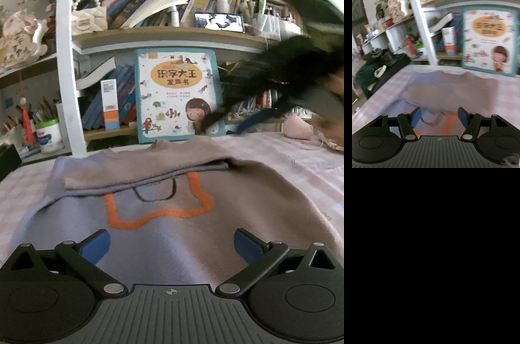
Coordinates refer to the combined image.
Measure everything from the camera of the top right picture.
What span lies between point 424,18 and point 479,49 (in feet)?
0.947

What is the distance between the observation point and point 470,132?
0.195 feet

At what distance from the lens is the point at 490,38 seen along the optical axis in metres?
0.304

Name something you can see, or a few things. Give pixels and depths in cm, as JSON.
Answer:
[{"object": "sweater", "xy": [448, 90], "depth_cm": 31.2}]

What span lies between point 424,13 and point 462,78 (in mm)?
386

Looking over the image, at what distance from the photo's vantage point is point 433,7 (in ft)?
1.354

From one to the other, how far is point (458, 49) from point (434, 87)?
0.858 ft

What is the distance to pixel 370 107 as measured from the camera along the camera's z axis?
0.369 metres

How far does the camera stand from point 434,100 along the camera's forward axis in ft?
0.955

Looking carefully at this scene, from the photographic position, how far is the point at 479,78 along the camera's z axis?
31.4cm

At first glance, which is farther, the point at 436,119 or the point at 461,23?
the point at 461,23

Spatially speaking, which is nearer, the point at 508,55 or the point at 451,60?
the point at 508,55

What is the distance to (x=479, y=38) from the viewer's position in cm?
33.1

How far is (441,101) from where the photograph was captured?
28.2 cm

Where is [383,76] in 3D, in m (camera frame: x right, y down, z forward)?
(-0.316, -0.047, 0.516)

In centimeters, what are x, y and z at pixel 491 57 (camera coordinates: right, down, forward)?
(21.9, -10.8, 32.9)

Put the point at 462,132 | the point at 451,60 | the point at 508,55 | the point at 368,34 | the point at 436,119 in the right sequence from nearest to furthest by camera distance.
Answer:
the point at 462,132
the point at 436,119
the point at 508,55
the point at 451,60
the point at 368,34

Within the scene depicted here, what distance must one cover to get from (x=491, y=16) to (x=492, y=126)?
1.321 feet
